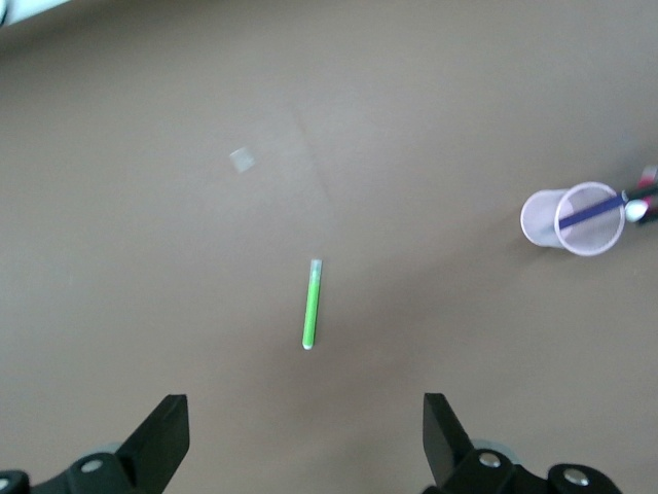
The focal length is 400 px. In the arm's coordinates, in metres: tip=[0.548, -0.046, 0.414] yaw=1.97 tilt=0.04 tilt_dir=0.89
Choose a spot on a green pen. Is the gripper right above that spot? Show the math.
Green pen: pixel (316, 265)
Where the gripper would land: (319, 258)
Error right in the picture ≈ -0.006 m
Error up in the picture ≈ -0.008 m
Picture right, in the arm's axes = (cos(yaw), sin(yaw)) = (cos(1.97), sin(1.97)) = (-0.389, 0.921)
Picture up, in the arm's axes = (-sin(yaw), cos(yaw)) = (-0.921, -0.389)
Move = error right × picture right + error up × picture up = -0.006 × (-0.389, 0.921) + (-0.008) × (-0.921, -0.389) = (0.010, -0.002) m
Target = tip + move = (0.548, -0.046) + (0.010, -0.002) = (0.558, -0.048) m
Length of the move = √(0.010² + (-0.002)²) = 0.010 m
Lined up (within 0.02 m)? 0.010 < 0.02, so yes
